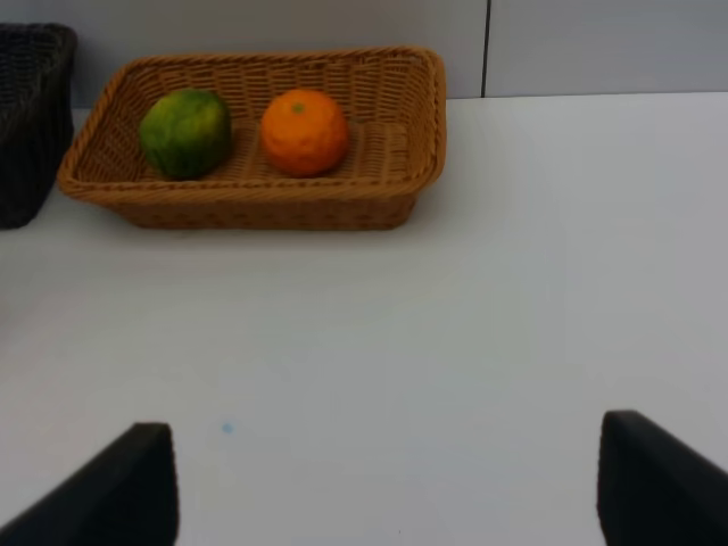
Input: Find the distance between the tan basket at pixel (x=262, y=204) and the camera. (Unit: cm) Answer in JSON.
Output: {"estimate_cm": 51}
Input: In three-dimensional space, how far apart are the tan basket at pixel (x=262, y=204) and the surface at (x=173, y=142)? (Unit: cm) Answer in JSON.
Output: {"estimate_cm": 10}
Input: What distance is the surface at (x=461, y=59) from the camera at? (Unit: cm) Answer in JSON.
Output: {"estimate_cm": 64}
